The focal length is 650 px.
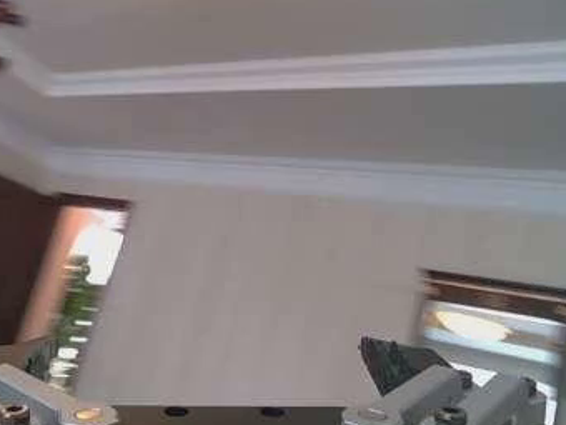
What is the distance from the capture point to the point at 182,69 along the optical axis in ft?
12.237

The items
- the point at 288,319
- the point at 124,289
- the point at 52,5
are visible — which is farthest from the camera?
the point at 124,289

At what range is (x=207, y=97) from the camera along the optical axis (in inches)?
145.83

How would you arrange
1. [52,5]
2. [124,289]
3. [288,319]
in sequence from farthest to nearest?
[124,289] > [288,319] > [52,5]

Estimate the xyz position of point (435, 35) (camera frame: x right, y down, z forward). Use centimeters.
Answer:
(63.2, -74.9, 287.5)

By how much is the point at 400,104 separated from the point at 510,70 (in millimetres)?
565

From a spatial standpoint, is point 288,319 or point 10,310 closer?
point 288,319

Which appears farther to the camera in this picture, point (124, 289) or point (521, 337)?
point (124, 289)

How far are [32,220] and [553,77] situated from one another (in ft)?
13.506

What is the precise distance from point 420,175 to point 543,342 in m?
1.141

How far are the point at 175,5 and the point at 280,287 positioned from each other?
1.905m

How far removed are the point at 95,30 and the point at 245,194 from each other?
5.209 feet

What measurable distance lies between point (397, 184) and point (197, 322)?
5.181 feet

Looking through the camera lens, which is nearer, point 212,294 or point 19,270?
point 212,294

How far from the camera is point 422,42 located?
9.688ft

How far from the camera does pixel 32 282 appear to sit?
534.2cm

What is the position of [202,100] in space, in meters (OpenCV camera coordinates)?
(-0.475, -0.652, 3.772)

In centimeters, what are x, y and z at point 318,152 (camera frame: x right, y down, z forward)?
(21.1, -37.9, 418.5)

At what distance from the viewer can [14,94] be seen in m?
4.483

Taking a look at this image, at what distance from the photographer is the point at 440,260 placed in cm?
379.9

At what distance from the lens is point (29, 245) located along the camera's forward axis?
5284mm

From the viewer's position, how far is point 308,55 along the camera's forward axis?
3.278 meters

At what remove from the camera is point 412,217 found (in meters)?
3.958
